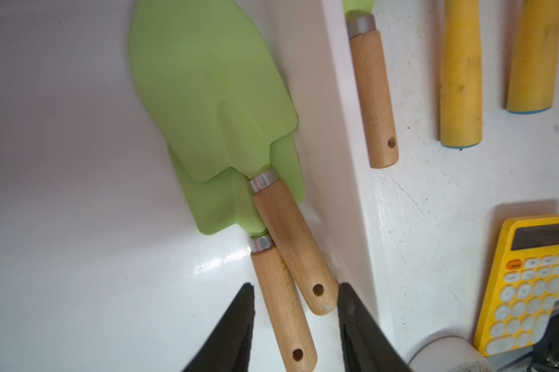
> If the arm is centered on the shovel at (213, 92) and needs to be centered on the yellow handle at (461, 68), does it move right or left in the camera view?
right
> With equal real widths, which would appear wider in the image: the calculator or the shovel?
the shovel
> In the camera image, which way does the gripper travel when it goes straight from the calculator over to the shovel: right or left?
left
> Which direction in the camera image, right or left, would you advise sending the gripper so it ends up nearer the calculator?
right
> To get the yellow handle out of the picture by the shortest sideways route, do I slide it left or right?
right
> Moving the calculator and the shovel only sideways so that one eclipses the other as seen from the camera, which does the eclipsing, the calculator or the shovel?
the shovel
